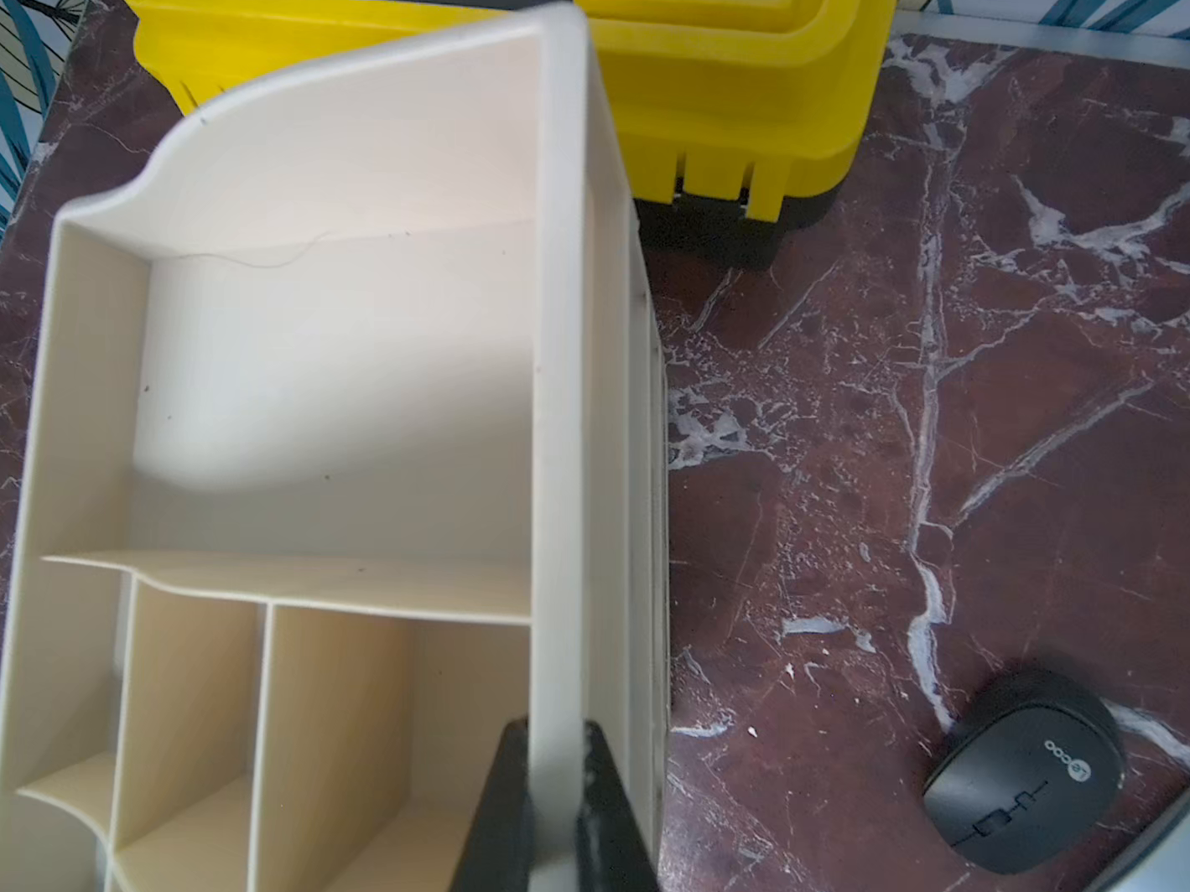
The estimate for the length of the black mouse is 10.0 centimeters.
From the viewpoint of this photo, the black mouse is 27.5 centimeters away.
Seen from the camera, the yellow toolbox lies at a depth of 19.8 centimeters.
